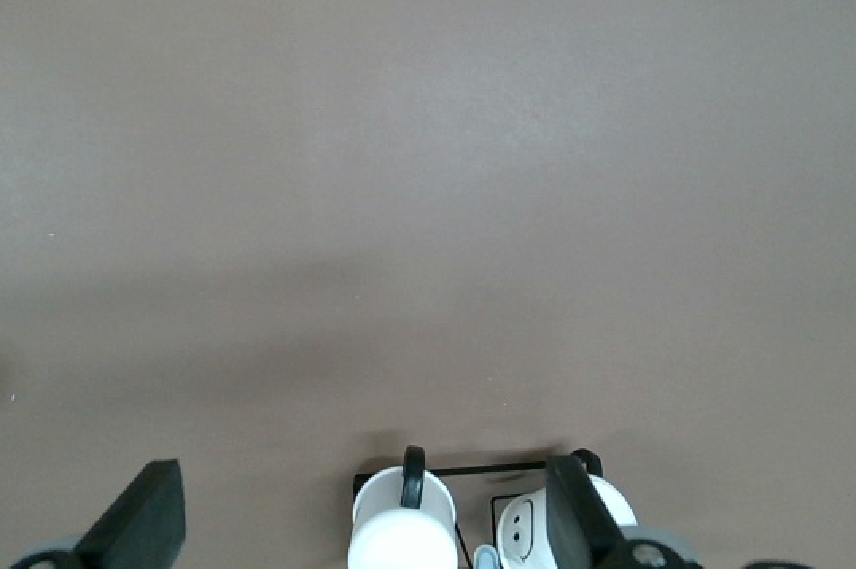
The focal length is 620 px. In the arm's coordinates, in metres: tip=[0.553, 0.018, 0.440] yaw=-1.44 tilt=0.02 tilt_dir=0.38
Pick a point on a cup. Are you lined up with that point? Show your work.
Cup: pixel (404, 560)
Going straight down, the gripper lands at: (394, 263)
Gap right in the picture ≈ 0.008 m
Gap up in the picture ≈ -0.215 m
Picture right, in the arm's axes = (cos(yaw), sin(yaw)) = (cos(-1.44), sin(-1.44)) = (0.130, -0.991)
Picture up, in the arm's axes = (-sin(yaw), cos(yaw)) = (0.991, 0.130)
Move = gap right × picture right + gap up × picture up = 0.008 × (0.130, -0.991) + (-0.215) × (0.991, 0.130) = (-0.212, -0.036) m
Goal = tip + move = (0.553, 0.018) + (-0.212, -0.036) = (0.341, -0.018) m
Distance to move = √((-0.212)² + (-0.036)²) = 0.215 m
Lined up (within 0.02 m)? 0.215 ≥ 0.02, so no
